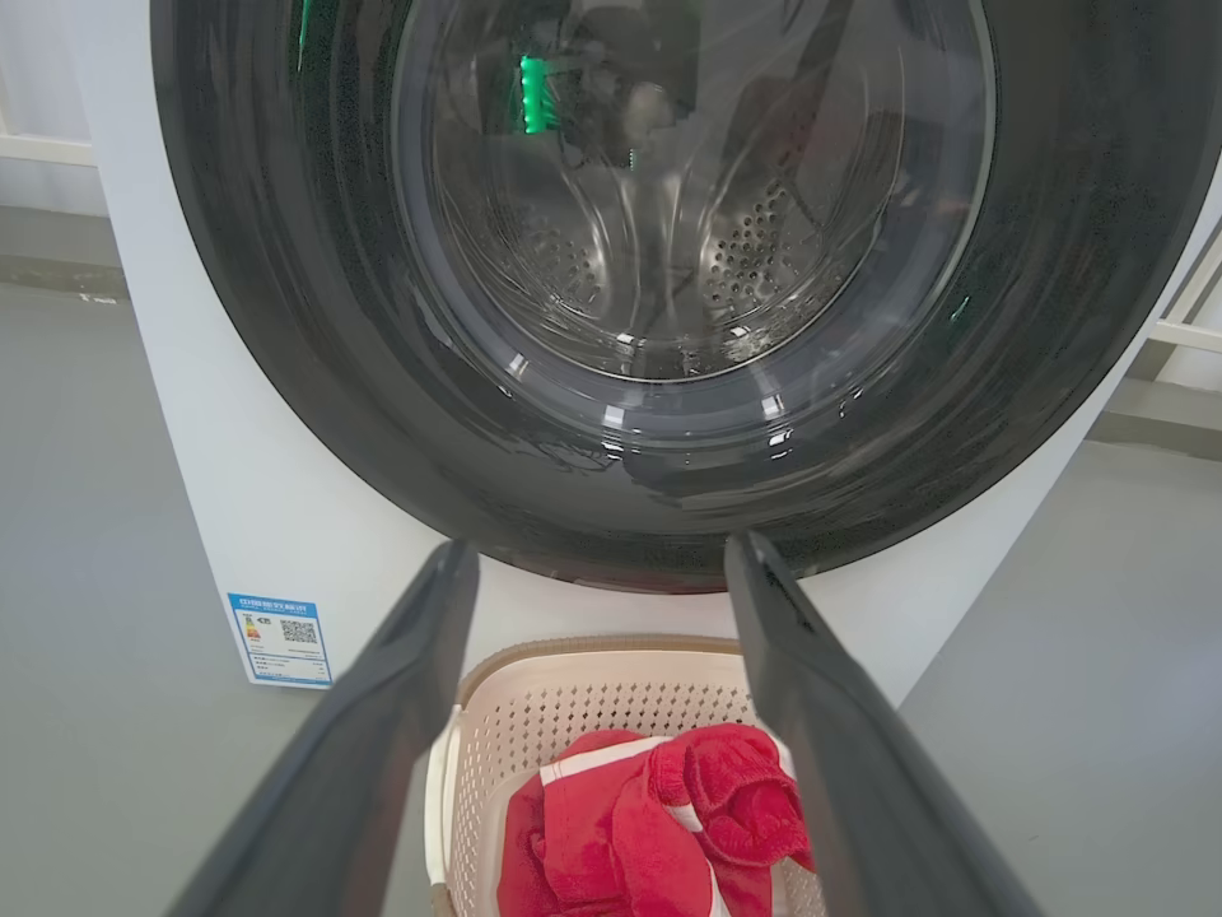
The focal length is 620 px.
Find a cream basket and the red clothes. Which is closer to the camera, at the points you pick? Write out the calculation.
Cream basket: pixel (584, 701), depth ≈ 47.1 cm
Red clothes: pixel (661, 828), depth ≈ 33.9 cm
Comparison: 33.9 < 47.1
Answer: red clothes
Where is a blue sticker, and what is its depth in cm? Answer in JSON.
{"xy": [280, 638], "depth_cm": 46.5}
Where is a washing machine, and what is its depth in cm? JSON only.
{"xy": [316, 562], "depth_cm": 42.0}
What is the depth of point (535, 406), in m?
0.362
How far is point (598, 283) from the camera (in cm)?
35.9
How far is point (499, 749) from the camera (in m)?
0.454
